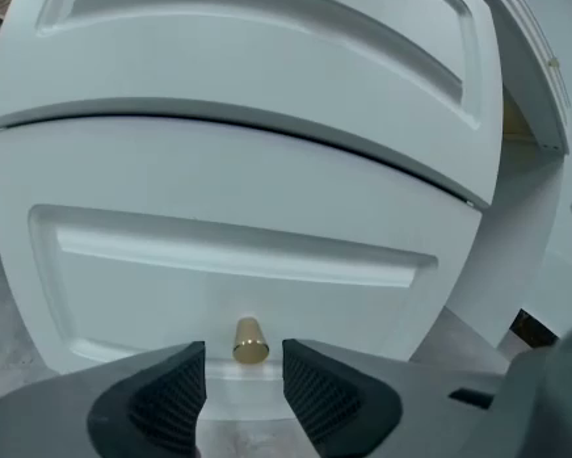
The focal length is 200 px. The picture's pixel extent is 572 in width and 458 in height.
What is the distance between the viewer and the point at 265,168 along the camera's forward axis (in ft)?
0.29

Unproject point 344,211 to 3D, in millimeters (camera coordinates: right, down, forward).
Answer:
(30, -9, 103)

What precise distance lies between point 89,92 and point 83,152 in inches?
1.15

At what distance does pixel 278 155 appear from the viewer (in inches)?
3.43

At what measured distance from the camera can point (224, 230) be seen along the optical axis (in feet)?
0.31

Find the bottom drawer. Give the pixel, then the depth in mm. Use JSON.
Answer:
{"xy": [214, 265], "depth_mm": 95}

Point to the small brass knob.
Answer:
(251, 341)

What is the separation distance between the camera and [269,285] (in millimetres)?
104

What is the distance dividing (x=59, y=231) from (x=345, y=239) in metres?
0.16

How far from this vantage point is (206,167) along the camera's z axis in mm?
80

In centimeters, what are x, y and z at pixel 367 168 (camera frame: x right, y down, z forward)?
(4.3, -3.1, 10.1)

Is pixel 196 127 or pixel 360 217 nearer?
pixel 196 127

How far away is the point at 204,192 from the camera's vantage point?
0.271ft

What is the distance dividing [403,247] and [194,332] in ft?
0.45

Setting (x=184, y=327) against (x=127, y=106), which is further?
(x=184, y=327)

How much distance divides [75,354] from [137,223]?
12.0 cm

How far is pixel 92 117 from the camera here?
6.3 cm

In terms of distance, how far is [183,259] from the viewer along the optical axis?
0.298ft
